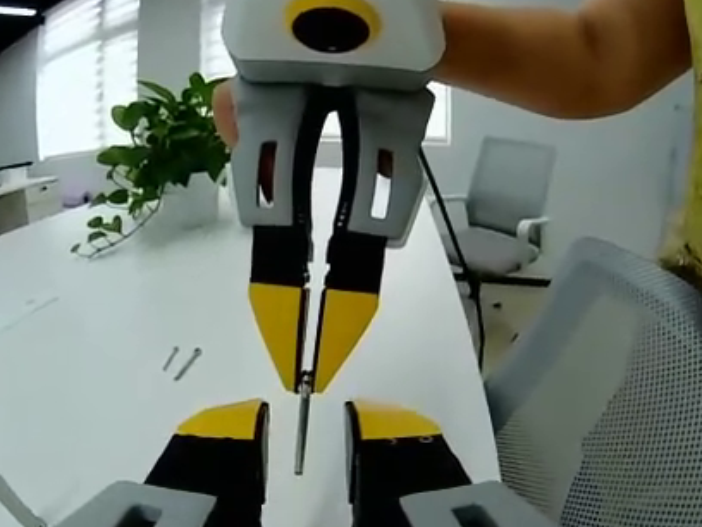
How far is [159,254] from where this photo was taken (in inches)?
24.14

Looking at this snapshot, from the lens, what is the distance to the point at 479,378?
0.32m

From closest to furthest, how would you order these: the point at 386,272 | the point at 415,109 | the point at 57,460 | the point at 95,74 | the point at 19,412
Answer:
the point at 415,109
the point at 57,460
the point at 19,412
the point at 386,272
the point at 95,74

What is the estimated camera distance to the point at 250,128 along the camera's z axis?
13.4 centimetres

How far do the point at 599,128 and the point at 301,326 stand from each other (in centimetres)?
258.0

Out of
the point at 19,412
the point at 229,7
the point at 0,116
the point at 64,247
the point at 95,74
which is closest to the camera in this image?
the point at 229,7

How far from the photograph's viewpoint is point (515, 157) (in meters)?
1.63

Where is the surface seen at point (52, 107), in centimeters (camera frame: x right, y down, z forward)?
(-310.4, -163.5, 259.6)

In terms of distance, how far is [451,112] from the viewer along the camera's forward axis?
2.08 meters

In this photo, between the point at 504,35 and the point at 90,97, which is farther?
the point at 90,97

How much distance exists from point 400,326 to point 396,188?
296mm

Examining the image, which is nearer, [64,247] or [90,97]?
[64,247]

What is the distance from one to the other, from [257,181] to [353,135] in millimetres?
43

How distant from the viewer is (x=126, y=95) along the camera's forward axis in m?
2.44

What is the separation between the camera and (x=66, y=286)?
0.45m

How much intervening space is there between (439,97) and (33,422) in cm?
236.6

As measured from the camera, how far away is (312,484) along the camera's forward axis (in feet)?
0.69

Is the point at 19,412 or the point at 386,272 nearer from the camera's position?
the point at 19,412

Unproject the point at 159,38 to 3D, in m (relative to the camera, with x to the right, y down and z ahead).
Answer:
(-1.477, -1.795, 2.184)

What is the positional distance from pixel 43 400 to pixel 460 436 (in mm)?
364

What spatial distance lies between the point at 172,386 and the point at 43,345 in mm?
195

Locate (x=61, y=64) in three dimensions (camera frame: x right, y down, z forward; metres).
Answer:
(-2.938, -2.059, 2.427)

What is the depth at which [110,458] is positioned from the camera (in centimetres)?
19.6
